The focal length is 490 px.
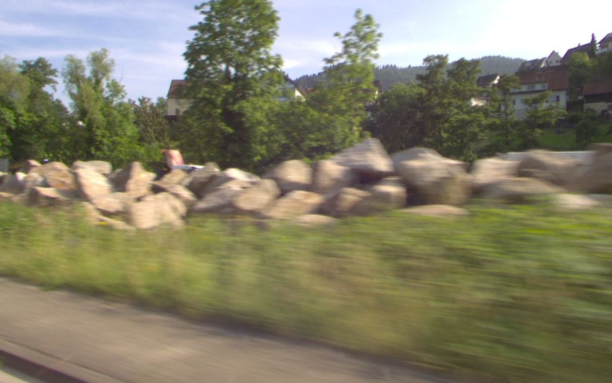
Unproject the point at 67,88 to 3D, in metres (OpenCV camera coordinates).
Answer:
(-18.97, -7.91, 39.01)

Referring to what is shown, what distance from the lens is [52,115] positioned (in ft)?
119

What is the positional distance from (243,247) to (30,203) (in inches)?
342

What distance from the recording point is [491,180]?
806cm

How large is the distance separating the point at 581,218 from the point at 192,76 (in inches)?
1135

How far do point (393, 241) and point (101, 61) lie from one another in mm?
39054

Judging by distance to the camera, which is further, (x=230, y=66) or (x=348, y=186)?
(x=230, y=66)

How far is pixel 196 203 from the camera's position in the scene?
11.2 m

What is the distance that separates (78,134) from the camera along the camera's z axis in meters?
40.0

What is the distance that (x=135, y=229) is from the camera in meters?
7.94

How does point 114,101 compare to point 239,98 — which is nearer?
point 239,98

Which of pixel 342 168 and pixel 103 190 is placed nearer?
pixel 342 168

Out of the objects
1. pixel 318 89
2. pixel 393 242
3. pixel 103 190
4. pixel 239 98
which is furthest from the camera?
pixel 239 98

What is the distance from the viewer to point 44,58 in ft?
137

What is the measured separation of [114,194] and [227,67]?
21660mm

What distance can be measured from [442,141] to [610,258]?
5855 centimetres

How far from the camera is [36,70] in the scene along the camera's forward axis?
41686mm

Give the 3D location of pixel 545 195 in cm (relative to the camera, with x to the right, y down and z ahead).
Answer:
(320, 5, 643)

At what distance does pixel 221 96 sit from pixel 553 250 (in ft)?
88.8

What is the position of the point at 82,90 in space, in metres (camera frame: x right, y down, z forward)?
(-16.33, -7.11, 35.76)

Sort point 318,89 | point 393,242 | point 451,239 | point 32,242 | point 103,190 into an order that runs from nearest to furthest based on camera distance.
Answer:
point 393,242 < point 451,239 < point 32,242 < point 103,190 < point 318,89

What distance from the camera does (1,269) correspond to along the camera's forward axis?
6.78 metres

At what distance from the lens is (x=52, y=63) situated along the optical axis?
1669 inches
